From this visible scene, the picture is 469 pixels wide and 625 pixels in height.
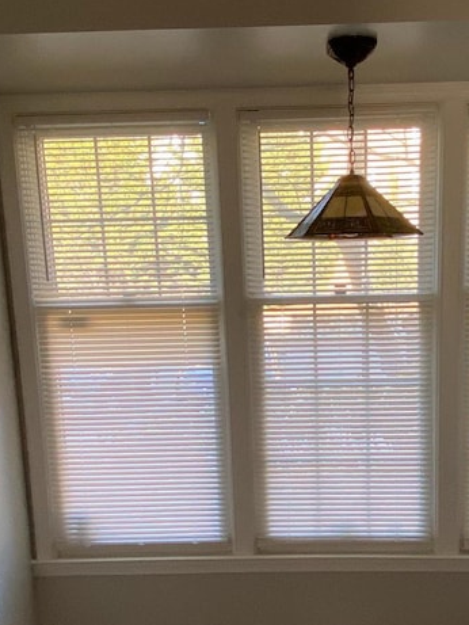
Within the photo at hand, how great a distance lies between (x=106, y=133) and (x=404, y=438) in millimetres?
1625

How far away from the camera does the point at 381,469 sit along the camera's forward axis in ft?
8.38

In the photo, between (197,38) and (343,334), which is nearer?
(197,38)

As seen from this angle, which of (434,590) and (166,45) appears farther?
(434,590)

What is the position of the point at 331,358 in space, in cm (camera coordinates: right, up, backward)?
(38, -18, -256)

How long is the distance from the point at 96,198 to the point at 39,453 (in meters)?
1.03

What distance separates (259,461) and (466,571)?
0.95m

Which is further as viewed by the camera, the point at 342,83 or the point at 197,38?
the point at 342,83

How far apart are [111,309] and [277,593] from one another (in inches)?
52.2

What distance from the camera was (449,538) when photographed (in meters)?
2.51

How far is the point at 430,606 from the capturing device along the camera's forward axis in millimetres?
2532

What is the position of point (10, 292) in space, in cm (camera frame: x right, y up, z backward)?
(-85, 7, -268)

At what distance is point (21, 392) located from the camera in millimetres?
2714

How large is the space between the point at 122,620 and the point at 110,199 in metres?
1.71

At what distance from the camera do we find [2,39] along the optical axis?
6.47 ft

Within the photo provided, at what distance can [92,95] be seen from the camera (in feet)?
8.51

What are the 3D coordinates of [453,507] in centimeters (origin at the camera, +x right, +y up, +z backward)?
(87, -78, -250)

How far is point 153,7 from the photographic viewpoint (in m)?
1.85

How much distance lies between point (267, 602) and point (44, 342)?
4.55 ft

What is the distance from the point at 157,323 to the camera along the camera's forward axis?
2.64 metres

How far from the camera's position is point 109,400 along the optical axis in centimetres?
268
